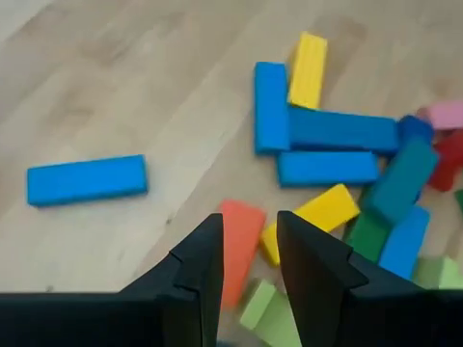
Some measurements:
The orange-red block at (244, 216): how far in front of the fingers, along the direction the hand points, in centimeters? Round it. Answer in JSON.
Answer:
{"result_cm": 8}
